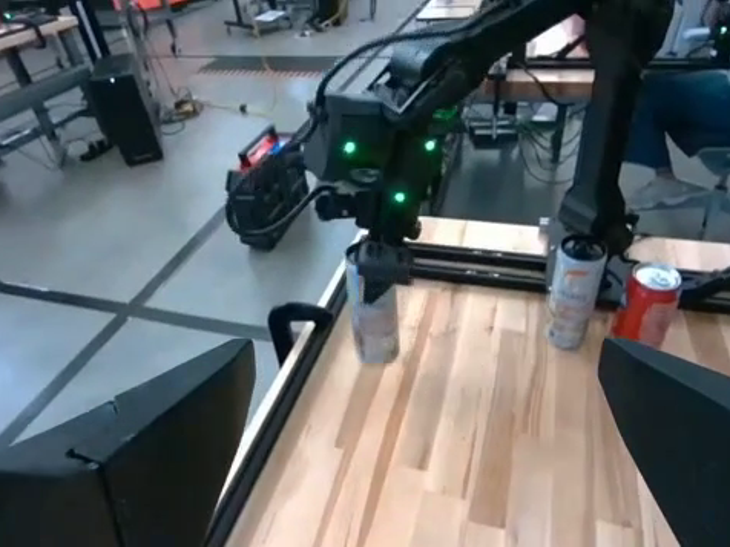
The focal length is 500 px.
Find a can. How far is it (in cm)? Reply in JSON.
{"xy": [578, 265], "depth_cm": 60.0}
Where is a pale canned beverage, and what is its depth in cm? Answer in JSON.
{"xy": [371, 294], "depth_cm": 56.0}
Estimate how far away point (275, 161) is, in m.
2.312
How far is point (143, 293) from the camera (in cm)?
221.0
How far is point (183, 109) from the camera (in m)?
3.846
